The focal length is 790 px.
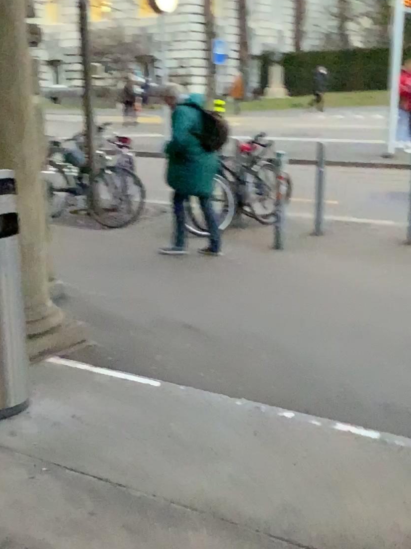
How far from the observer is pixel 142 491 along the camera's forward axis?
8.88 feet

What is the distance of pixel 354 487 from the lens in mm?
2736

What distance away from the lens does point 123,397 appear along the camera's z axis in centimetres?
353

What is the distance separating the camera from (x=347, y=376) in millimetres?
4247

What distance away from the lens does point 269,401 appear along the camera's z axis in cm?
392

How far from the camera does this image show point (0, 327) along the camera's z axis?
3.31 meters

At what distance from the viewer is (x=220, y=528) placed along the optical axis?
8.12 ft
